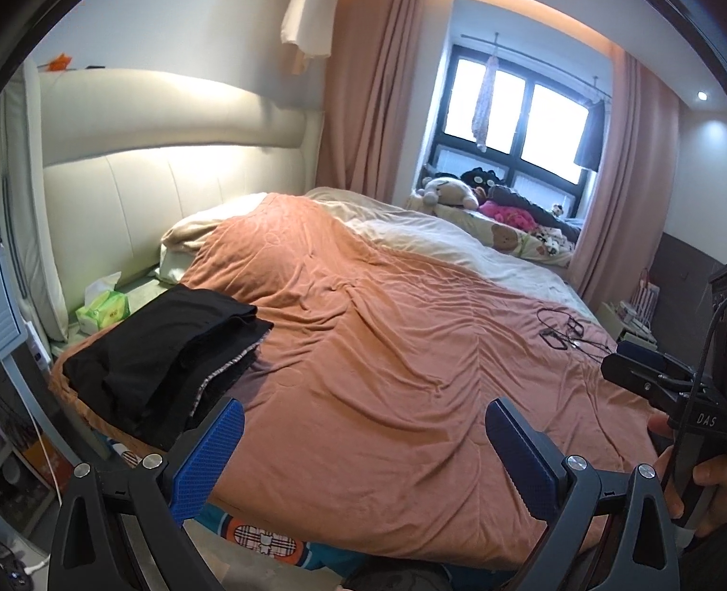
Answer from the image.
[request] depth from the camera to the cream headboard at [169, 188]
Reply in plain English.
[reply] Seen from the camera, the cream headboard at [169, 188] lies at a depth of 73.4cm.
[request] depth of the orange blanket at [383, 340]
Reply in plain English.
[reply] Seen from the camera, the orange blanket at [383, 340] lies at a depth of 67.7cm.
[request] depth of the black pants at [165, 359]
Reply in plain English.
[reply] Seen from the camera, the black pants at [165, 359] lies at a depth of 29.1cm.
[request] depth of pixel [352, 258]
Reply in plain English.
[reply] Seen from the camera, pixel [352, 258] lies at a depth of 106.8cm.
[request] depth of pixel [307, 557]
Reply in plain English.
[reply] Seen from the camera, pixel [307, 557] lies at a depth of 35.6cm.
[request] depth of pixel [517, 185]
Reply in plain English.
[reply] Seen from the camera, pixel [517, 185] lies at a depth of 228.7cm.
